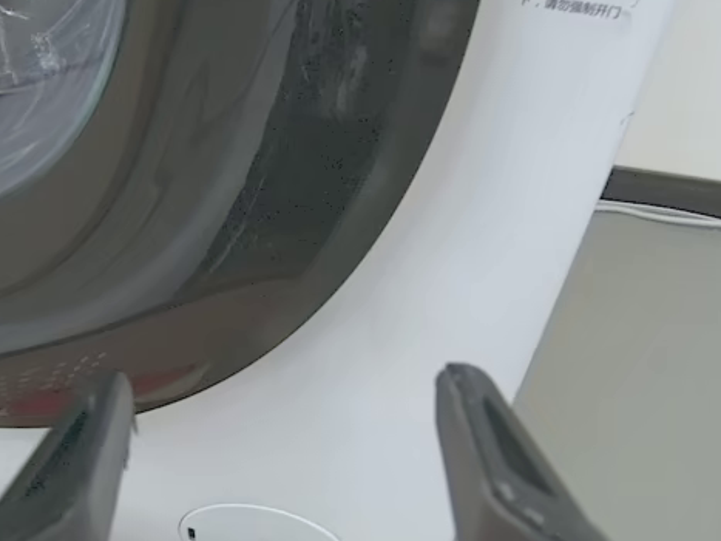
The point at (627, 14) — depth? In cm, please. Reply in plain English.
The depth is 23.5 cm.
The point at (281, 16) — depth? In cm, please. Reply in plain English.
The depth is 21.3 cm.
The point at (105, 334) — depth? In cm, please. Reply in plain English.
The depth is 30.3 cm.
